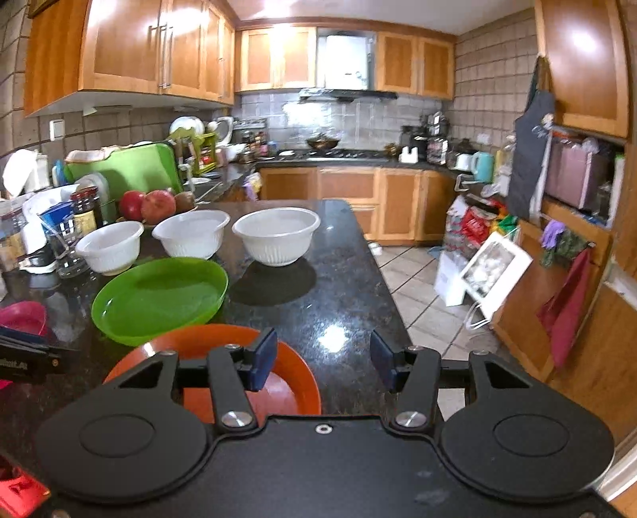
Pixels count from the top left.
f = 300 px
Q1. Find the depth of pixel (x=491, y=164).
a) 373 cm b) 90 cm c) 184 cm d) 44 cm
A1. c)

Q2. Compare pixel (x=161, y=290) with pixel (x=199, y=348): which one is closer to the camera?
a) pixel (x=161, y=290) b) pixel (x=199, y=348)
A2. b)

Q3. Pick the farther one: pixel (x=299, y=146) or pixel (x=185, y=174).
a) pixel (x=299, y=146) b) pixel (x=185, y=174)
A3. a)

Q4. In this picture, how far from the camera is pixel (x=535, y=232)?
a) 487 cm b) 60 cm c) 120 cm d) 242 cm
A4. c)

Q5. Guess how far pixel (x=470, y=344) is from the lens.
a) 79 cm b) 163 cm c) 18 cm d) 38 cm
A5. b)

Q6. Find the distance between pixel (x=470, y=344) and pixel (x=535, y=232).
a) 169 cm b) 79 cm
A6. b)

